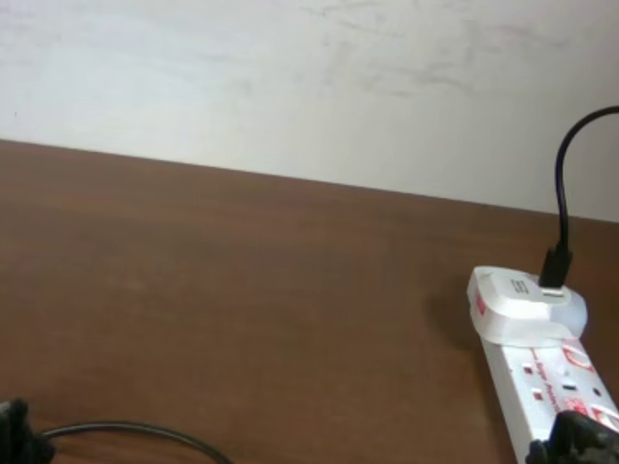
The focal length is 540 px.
Input: Let me know whether point <332, 94> is farther from the camera than 100 centimetres.
Output: no
Input: By how much does the camera's distance to point <609, 182> exceed its distance to point <327, 243>, in cm?
Output: 11.3 centimetres
Input: depth from camera for point <104, 28>
[cm]
Output: 56.9 centimetres
Input: What's the distance from my viewpoint to point <383, 89>, in cm?
Output: 58.4 centimetres
Input: At what distance from the camera does point <238, 233> appear, in cm?
Output: 50.5 centimetres
Input: How far does point <160, 25> sit from point <332, 94>, in cm?
Output: 19.7 centimetres
Input: Checking: how far is point <160, 25> from my camera right now, in cm?
Output: 56.4 centimetres
